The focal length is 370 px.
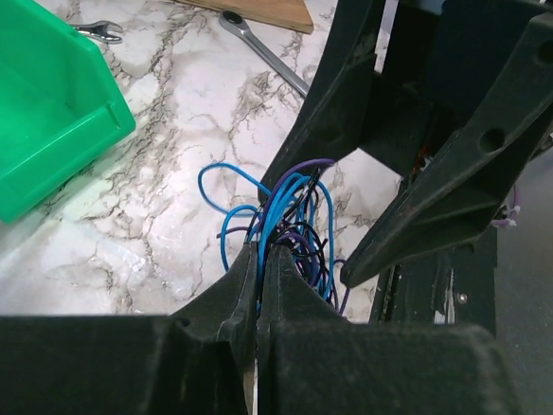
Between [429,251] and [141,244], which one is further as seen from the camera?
[141,244]

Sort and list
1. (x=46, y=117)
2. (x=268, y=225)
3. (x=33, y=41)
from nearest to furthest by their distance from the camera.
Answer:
(x=268, y=225), (x=33, y=41), (x=46, y=117)

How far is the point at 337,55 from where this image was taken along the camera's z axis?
0.175 m

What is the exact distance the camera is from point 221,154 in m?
0.364

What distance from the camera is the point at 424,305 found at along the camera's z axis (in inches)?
14.36

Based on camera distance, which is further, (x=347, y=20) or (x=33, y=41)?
(x=33, y=41)

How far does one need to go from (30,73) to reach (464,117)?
330 millimetres

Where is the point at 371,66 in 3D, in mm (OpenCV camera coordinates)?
(47, -70, 183)

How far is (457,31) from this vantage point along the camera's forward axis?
14.7cm

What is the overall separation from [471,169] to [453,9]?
0.211ft

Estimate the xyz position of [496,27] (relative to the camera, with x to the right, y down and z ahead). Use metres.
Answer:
(0.083, -0.068, 0.136)

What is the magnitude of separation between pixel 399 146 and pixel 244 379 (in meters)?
0.167

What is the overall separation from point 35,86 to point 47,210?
11.9cm

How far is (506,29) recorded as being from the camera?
134 millimetres

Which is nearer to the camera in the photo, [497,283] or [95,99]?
[95,99]

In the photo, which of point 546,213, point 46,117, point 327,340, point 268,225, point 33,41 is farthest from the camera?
point 546,213

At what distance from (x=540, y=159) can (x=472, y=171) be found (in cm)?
62.1

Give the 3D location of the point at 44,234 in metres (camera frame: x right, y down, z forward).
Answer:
(-0.164, 0.019, 0.263)

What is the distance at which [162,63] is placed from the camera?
39.8cm

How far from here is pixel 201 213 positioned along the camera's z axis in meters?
0.321

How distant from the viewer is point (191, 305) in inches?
3.39

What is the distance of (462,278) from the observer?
0.403m

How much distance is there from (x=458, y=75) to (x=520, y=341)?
14.00 inches
